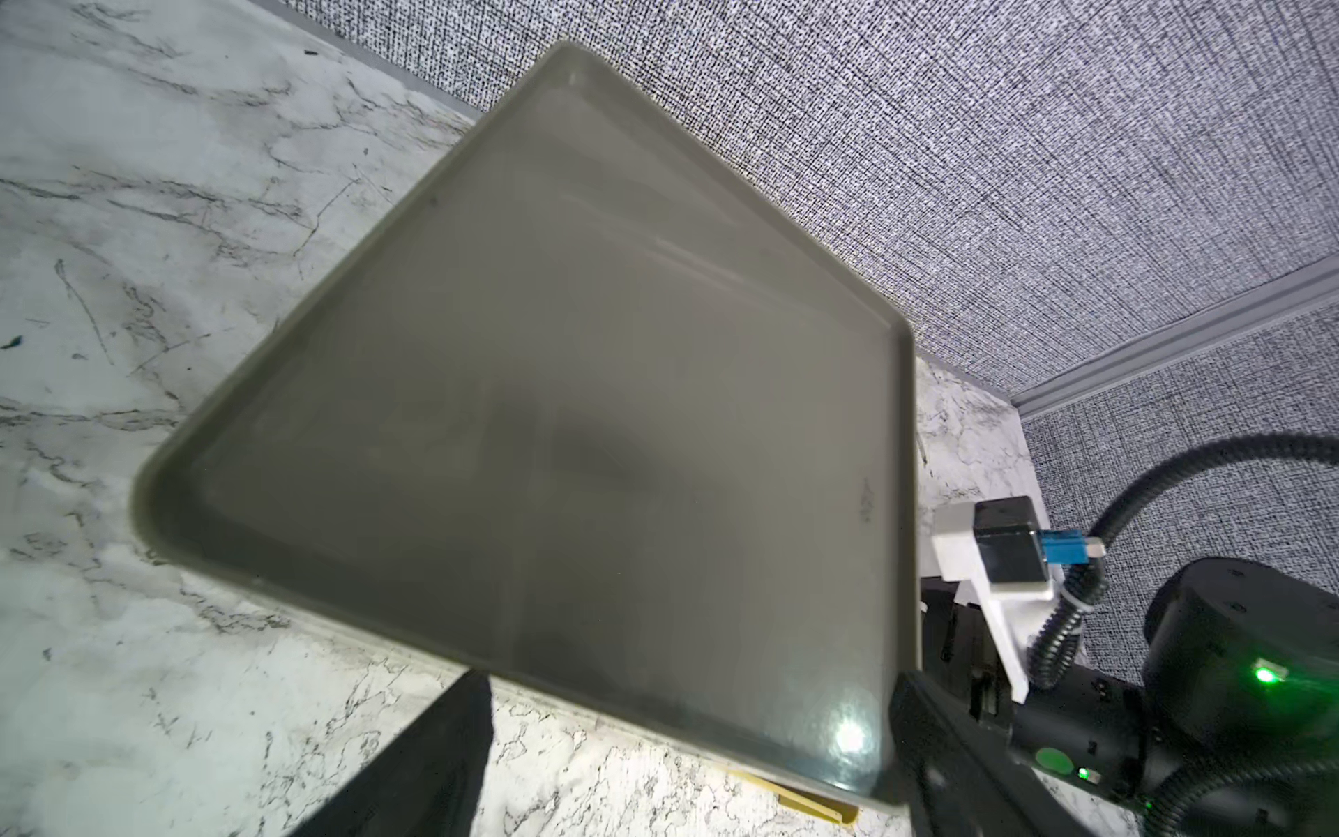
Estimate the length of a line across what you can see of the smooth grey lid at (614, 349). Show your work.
Actual size: about 18.4 cm
Endpoints: (500, 674), (690, 137)
Size in the image = sqrt((690 - 500)^2 + (674 - 137)^2) = 570 px
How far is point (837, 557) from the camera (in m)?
0.166
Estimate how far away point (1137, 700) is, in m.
0.223
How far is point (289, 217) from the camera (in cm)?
30.3
